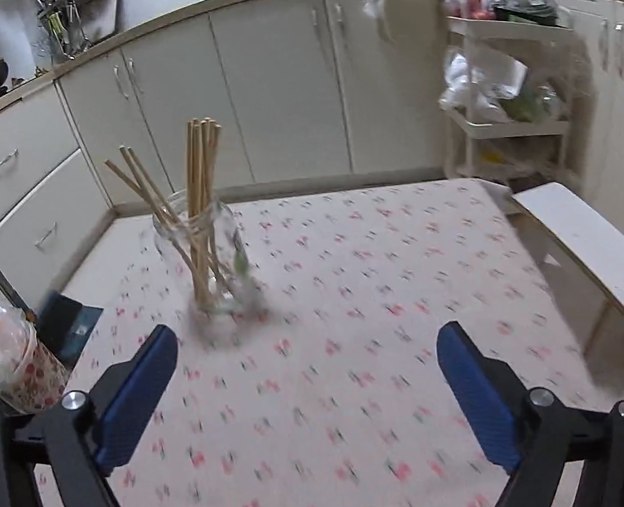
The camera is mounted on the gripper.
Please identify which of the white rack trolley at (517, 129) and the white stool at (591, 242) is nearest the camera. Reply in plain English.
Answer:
Out of the white rack trolley at (517, 129) and the white stool at (591, 242), closest to the camera is the white stool.
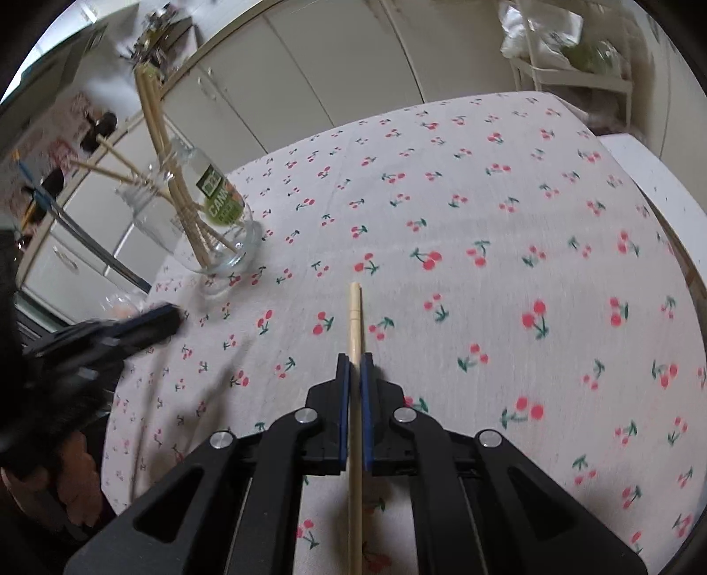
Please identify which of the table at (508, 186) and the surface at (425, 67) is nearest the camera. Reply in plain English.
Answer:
Out of the table at (508, 186) and the surface at (425, 67), closest to the camera is the table at (508, 186).
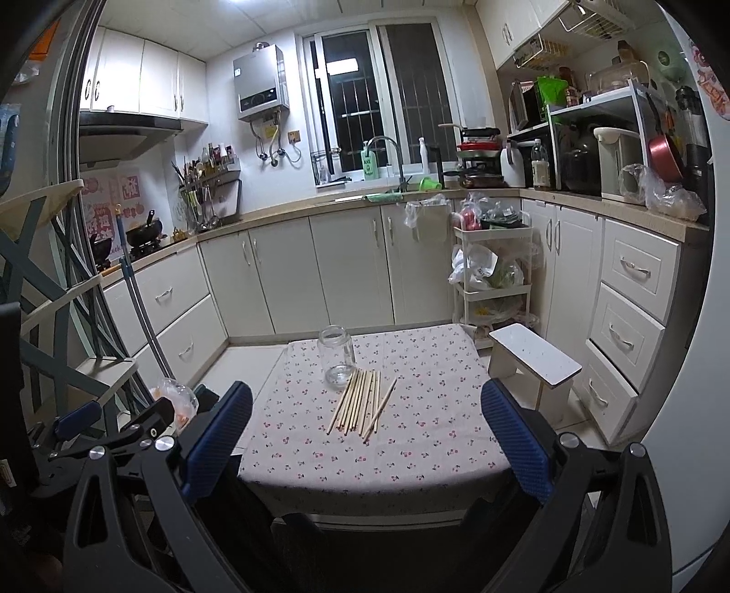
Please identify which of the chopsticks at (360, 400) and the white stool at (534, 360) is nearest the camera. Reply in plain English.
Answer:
Out of the chopsticks at (360, 400) and the white stool at (534, 360), closest to the camera is the chopsticks.
